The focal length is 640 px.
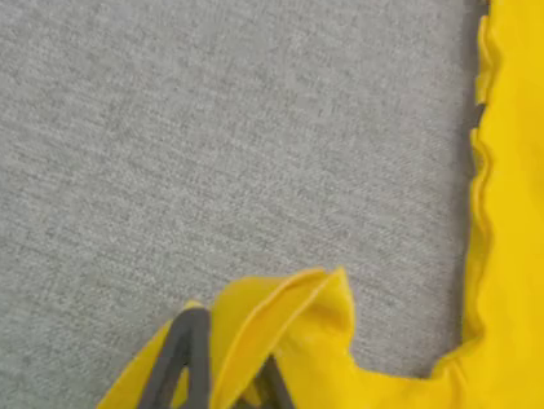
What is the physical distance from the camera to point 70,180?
0.447 ft

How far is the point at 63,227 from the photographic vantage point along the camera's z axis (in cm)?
13.1

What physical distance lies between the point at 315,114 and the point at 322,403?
84 mm

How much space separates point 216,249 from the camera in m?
0.14

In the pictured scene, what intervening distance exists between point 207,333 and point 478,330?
0.08 metres

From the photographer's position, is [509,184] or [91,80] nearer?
[91,80]

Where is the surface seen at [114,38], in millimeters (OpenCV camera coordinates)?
(-39, -41, 157)

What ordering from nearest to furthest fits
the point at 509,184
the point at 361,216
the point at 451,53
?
1. the point at 361,216
2. the point at 509,184
3. the point at 451,53

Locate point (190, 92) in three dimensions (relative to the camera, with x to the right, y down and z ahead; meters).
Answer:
(-0.020, -0.028, 0.159)

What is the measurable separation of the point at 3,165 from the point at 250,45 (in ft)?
0.24

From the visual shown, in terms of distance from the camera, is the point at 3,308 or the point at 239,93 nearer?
the point at 3,308

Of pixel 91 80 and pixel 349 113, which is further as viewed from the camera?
pixel 349 113

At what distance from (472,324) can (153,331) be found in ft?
0.25

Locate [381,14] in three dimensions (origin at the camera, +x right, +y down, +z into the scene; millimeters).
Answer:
(31, -55, 198)

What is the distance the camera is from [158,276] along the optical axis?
13.4 cm

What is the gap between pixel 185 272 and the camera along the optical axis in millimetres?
137

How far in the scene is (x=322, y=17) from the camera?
0.19 m

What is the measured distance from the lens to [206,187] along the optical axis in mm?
148

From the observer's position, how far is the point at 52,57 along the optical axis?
0.487 feet

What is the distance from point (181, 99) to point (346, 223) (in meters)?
0.05

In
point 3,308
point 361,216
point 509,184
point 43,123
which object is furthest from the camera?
point 509,184

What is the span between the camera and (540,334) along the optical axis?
0.16 meters

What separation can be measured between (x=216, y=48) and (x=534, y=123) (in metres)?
0.10
